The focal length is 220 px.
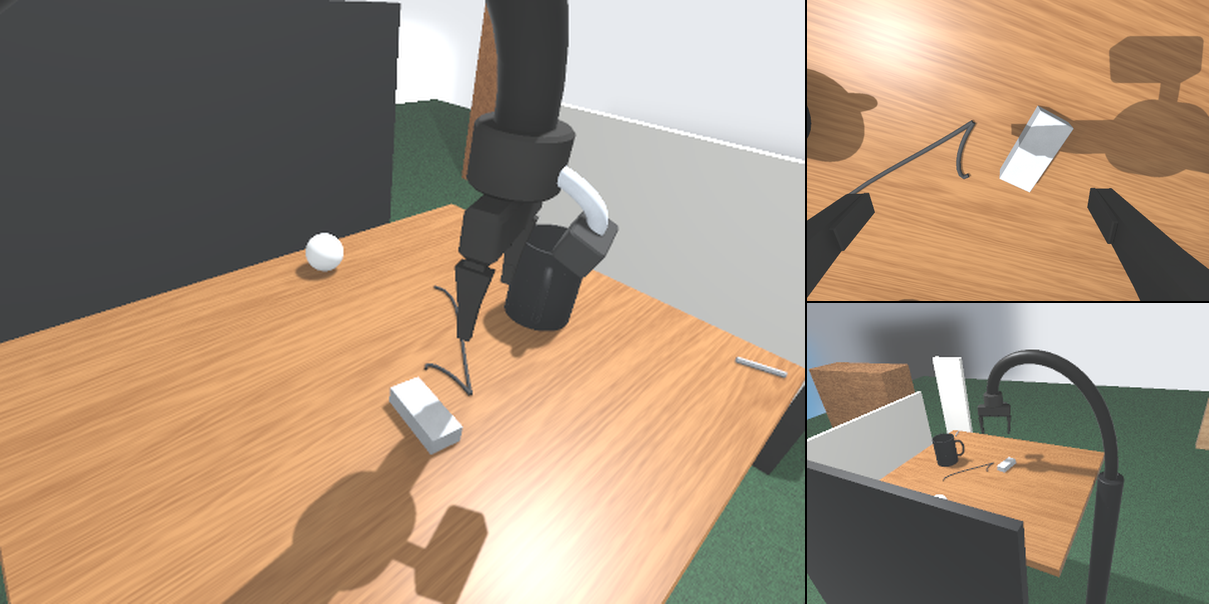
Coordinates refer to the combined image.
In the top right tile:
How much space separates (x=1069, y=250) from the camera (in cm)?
29.7

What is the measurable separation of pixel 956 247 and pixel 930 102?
0.192 m

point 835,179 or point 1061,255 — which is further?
point 1061,255

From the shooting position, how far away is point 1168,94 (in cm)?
21.3

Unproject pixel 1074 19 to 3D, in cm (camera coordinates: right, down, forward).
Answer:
(5.6, -11.0, 18.8)

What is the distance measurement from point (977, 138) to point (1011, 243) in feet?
0.496

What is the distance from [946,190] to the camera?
0.844ft

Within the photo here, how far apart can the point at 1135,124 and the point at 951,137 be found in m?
0.187

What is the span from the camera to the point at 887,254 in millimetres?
299

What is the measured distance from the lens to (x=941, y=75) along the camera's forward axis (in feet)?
0.675

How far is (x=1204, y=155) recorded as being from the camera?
240 mm

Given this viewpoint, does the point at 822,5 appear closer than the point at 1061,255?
Yes

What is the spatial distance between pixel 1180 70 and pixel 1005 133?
17.1 cm

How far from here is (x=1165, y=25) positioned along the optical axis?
190mm

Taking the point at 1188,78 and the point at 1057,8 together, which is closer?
the point at 1057,8

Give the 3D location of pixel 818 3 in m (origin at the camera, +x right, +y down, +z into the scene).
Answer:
(-0.154, -0.121, 0.182)

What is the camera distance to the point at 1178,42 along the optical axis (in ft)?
0.640

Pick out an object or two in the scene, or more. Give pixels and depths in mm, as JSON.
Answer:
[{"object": "box", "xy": [1035, 149], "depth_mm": 213}]
